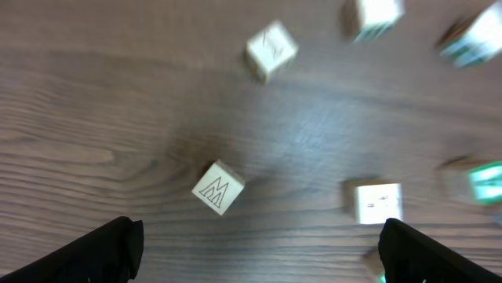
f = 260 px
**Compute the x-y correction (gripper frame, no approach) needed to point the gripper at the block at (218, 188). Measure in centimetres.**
2.5 to the left, 4.7 down

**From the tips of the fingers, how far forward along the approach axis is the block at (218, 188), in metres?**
0.091

